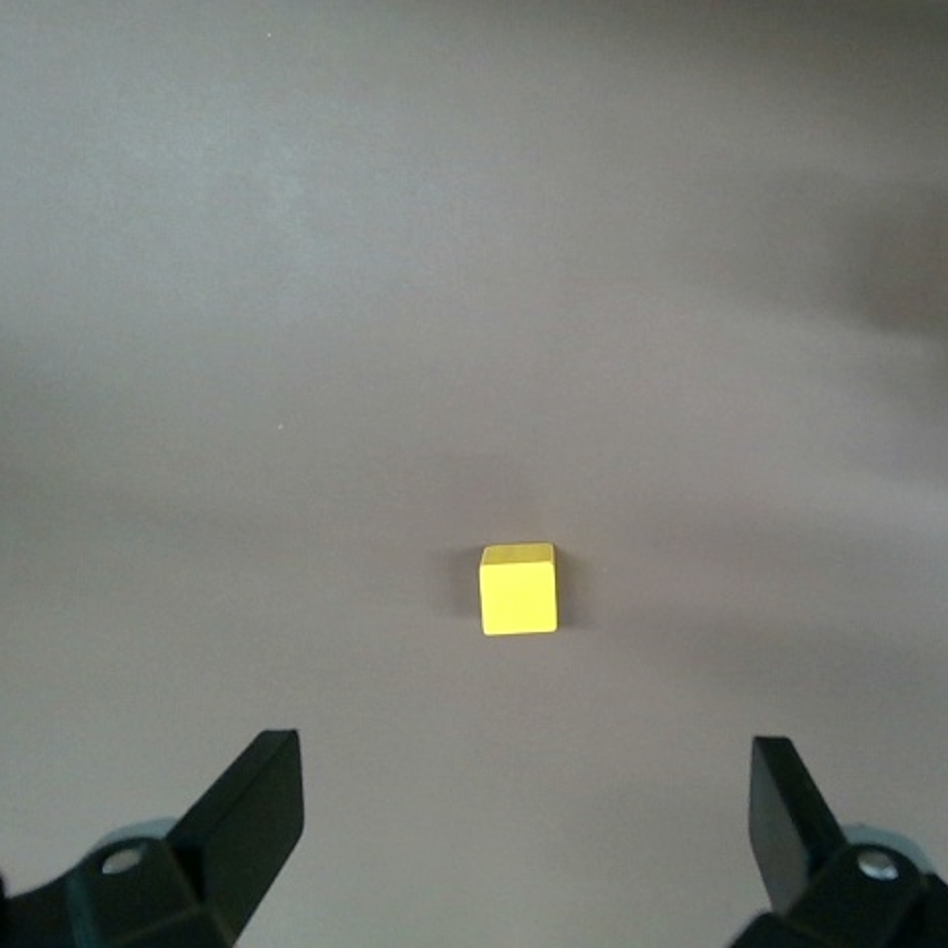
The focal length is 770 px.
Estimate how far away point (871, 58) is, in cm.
49.2
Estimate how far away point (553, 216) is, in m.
0.509
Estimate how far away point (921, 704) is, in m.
0.576
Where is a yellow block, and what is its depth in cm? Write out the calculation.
Position in the image: (520, 571)
Edges: (480, 590), (555, 586)
Apparent size = √((555 - 480)² + (590 - 586)²) = 75 px
Physical size ≈ 5.0 cm
Depth = focal length · physical size / apparent size = 770 · 5.0 / 75 = 51.3 cm
